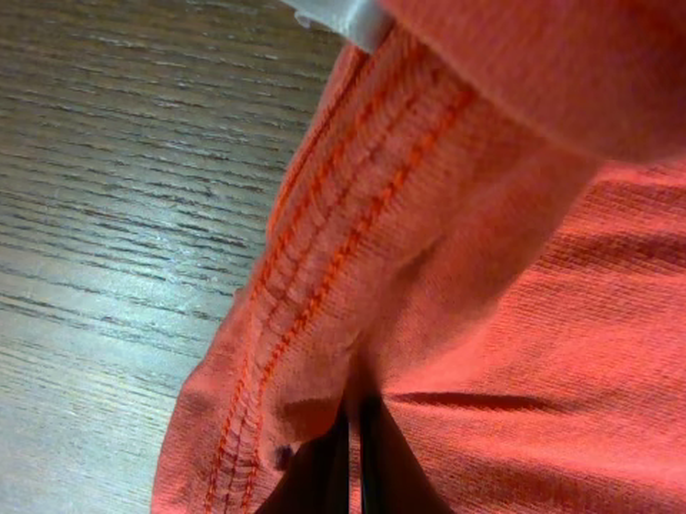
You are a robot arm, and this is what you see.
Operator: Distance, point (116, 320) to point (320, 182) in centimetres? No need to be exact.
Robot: My estimate is 7 centimeters.
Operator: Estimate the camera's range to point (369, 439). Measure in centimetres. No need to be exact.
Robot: Point (369, 439) sits about 8 centimeters away.
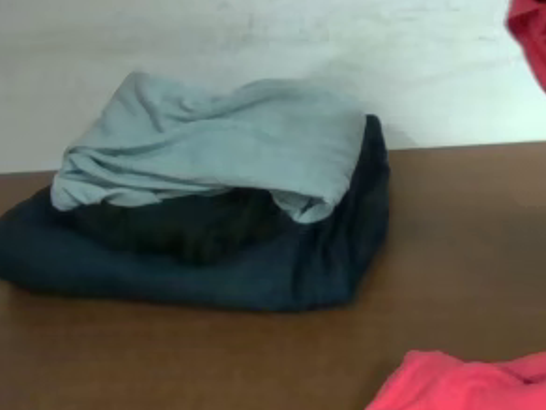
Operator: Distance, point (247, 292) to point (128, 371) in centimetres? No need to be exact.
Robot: My estimate is 8 centimeters.
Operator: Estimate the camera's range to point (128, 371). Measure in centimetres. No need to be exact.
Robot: Point (128, 371) sits about 38 centimeters away.
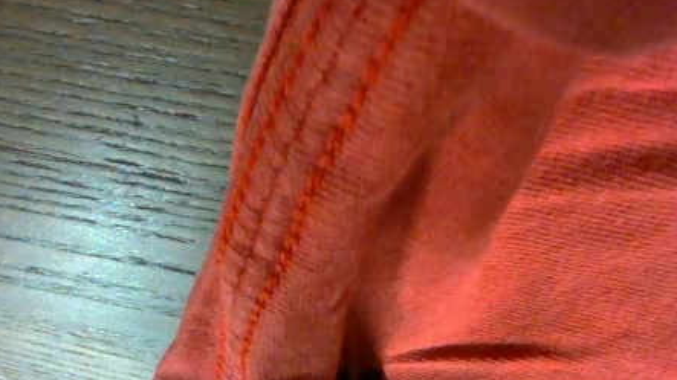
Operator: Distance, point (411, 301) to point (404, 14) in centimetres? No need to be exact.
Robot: My estimate is 5 centimeters.
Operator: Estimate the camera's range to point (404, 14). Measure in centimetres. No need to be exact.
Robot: Point (404, 14) sits about 6 centimeters away.
